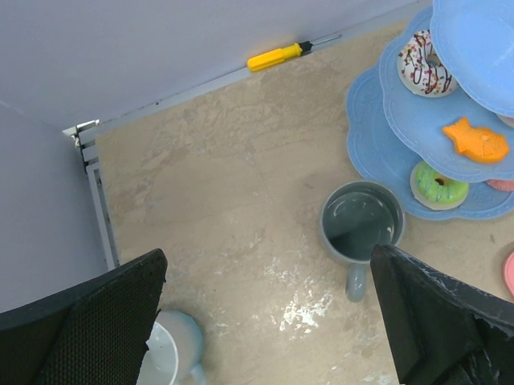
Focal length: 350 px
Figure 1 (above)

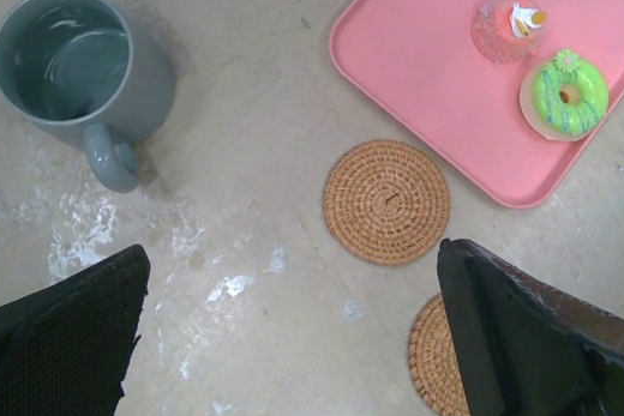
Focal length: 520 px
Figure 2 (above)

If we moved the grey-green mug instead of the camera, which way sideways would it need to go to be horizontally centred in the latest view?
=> right
